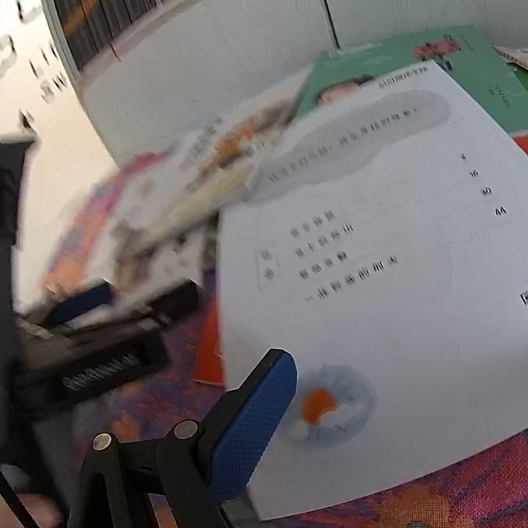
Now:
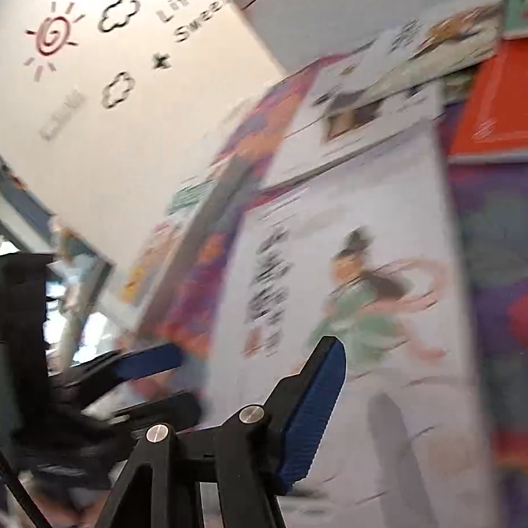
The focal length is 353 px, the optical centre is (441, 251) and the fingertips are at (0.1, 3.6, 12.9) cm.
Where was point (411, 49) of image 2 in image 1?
[194, 171]
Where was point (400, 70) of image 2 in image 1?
[175, 208]
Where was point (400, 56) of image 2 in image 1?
[184, 180]
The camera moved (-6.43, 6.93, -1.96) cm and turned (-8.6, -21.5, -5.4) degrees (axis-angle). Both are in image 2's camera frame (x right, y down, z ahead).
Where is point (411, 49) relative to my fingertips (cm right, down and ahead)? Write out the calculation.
Match in image 1: (194, 171)
Lens distortion: too large to triangulate
Depth by eye ≈ 27.7 cm
Right of the camera ≈ -2.7 cm
Down from the camera ≈ -18.1 cm
Offset = (right, down, depth) - fingertips = (-2.7, -18.1, 27.7) - (0.1, 3.6, 12.9) = (-2.8, -21.7, 14.8) cm
Would the fingertips close on that exact spot? no
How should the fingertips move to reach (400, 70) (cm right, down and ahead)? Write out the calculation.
Match in image 1: (175, 208)
Lens distortion: too large to triangulate
Depth by eye ≈ 25.7 cm
Right of the camera ≈ -3.3 cm
Down from the camera ≈ -14.7 cm
Offset = (right, down, depth) - fingertips = (-3.3, -14.7, 25.7) - (0.1, 3.6, 12.9) = (-3.4, -18.3, 12.8) cm
Would the fingertips close on that exact spot? no
